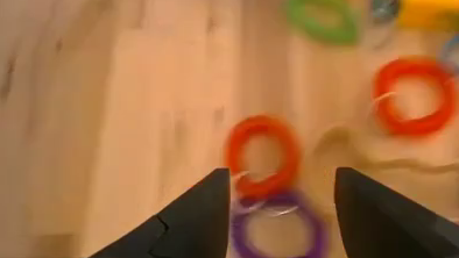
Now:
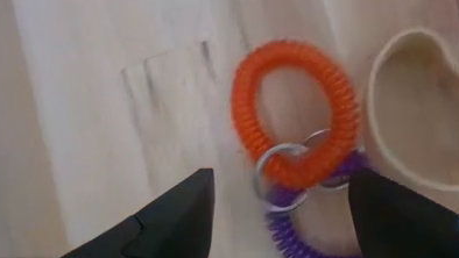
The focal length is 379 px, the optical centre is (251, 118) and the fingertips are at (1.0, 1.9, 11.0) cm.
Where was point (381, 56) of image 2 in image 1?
[321, 135]
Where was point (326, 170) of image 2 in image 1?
[275, 191]
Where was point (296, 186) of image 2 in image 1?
[255, 200]
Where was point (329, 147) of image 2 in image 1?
[279, 179]
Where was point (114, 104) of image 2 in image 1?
[152, 132]
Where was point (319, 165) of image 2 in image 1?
[271, 188]
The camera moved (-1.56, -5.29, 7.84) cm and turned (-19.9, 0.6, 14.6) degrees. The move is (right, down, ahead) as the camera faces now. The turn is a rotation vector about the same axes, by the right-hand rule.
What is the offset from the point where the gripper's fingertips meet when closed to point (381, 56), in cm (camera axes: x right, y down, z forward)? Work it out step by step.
In image 1: (321, 135)
Lens distortion: small
With the camera's turn undone = (321, 135) rotated by (19.9, -0.6, -14.6) degrees = (305, -18)
Parallax in x = 305 − 381 = -76 px
Pixels from centre = 305 − 251 = 54 px
Depth = (focal length × move right − pixels from centre × move ahead) / parallax = (379 × (-1.56) − 54 × 7.84) / (-76) = (-591.24 − 423.36) / (-76) = -1014.6 / (-76) = 13.3 cm
Right of the camera = (x − centre x) × depth / focal length = (381 − 251) × 13.3 / 379 = 4.6 cm
Down from the camera = (y − centre y) × depth / focal length = (56 − 118) × 13.3 / 379 = -2.2 cm
Offset = (right, down, depth) − fingertips = (4.6, -2.2, 13.3) − (1.0, 1.9, 11.0) = (3.6, -4.1, 2.3) cm
Between the fingers? no
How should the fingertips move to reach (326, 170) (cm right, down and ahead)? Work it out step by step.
In image 1: (275, 191)
Lens distortion: small
With the camera's turn undone = (275, 191) rotated by (19.9, -0.6, -14.6) degrees = (272, 51)
Parallax in y = 51 − 170 = -119 px
Pixels from centre = 51 − 118 = -67 px
Depth = (focal length × move down − pixels from centre × move ahead) / parallax = (379 × (-5.29) − (-67) × 7.84) / (-119) = (-2004.91 − (-525.28)) / (-119) = -1479.63 / (-119) = 12.4 cm
Right of the camera = (x − centre x) × depth / focal length = (326 − 251) × 12.4 / 379 = 2.5 cm
Down from the camera = (y − centre y) × depth / focal length = (170 − 118) × 12.4 / 379 = 1.7 cm
Offset = (right, down, depth) − fingertips = (2.5, 1.7, 12.4) − (1.0, 1.9, 11.0) = (1.5, -0.2, 1.4) cm
Between the fingers? maybe
